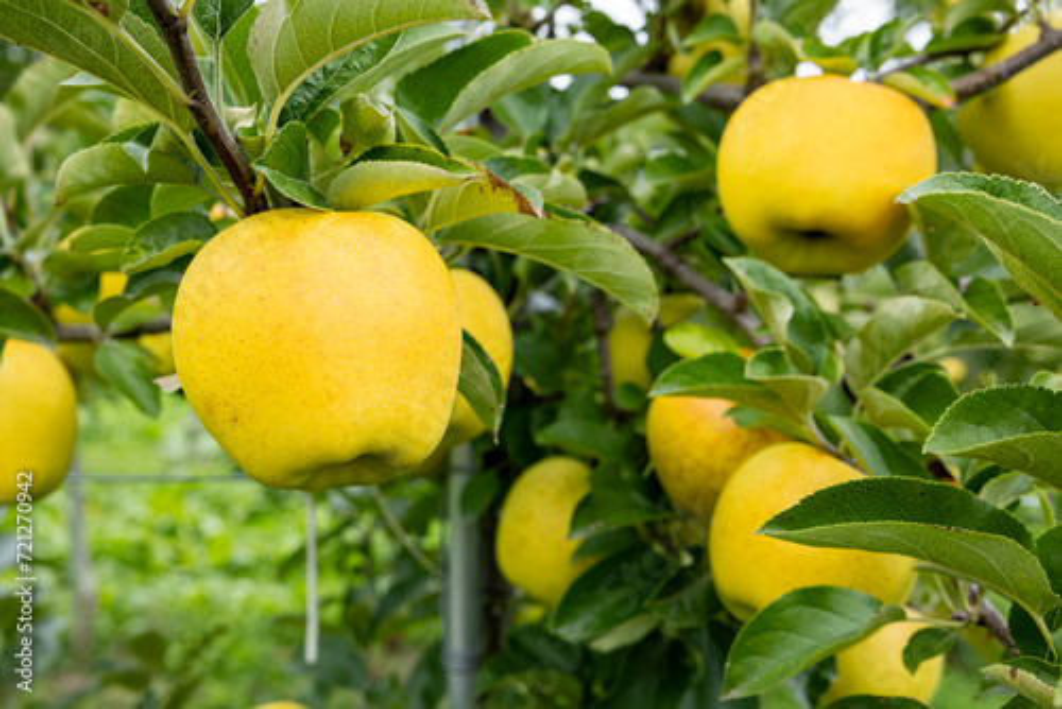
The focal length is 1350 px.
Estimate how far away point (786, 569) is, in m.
0.498
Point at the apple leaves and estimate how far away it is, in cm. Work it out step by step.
Position in the image: (799, 635)
Edge pixels: (723, 678), (897, 606)
Size in the image = √((897 - 723)² + (678 - 606)²) = 188 px
Real size ≈ 6.4 cm
Depth = focal length · real size / size in the image = 1350 · 6.4 / 188 = 46.0 cm
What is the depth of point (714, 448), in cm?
57.4
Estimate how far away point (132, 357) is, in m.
0.617
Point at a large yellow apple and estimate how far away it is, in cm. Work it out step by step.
Position in the image: (319, 347)
Edge pixels: (190, 266), (444, 425)
Size in the image = √((444 - 190)² + (425 - 266)²) = 300 px
Real size ≈ 9.0 cm
Depth = focal length · real size / size in the image = 1350 · 9.0 / 300 = 40.5 cm
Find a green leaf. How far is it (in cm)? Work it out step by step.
Position in the image: (568, 253)
Edge pixels: (464, 221), (655, 283)
Size in the image = √((655 - 464)² + (283 - 221)²) = 201 px
Real size ≈ 7.0 cm
Depth = focal length · real size / size in the image = 1350 · 7.0 / 201 = 47.0 cm
